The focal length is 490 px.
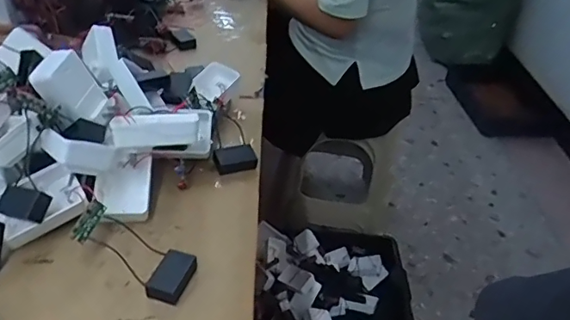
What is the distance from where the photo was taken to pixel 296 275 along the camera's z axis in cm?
123.6

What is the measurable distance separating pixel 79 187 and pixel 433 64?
2.004 m

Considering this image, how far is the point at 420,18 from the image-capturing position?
7.274 ft

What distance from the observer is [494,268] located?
1.497 metres

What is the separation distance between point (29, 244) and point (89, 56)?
30.8 centimetres

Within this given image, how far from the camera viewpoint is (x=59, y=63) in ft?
1.651

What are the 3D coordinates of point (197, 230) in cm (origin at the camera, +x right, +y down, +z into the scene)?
(-9.1, 7.3, 51.5)

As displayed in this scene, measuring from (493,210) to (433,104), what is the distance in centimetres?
58.1

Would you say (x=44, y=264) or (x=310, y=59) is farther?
(x=310, y=59)

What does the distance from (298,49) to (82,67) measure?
0.681m

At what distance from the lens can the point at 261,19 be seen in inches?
42.07

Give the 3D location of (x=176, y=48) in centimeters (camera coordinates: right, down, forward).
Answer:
(-18.4, -18.9, 83.3)

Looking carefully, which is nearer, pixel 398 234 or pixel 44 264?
pixel 44 264

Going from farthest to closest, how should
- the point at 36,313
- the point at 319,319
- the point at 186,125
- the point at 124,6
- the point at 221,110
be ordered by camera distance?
the point at 319,319
the point at 124,6
the point at 221,110
the point at 186,125
the point at 36,313

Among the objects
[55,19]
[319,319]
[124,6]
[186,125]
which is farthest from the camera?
[319,319]

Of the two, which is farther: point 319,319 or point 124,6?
point 319,319

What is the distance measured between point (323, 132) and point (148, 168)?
78.9 centimetres

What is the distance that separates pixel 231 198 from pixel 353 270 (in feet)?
2.910

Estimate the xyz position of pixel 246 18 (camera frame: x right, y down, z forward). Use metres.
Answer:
(-0.085, -0.314, 1.092)

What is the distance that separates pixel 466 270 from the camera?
147.5cm

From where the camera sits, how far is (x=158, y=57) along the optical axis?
792 mm

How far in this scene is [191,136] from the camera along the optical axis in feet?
1.688

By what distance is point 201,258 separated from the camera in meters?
0.473
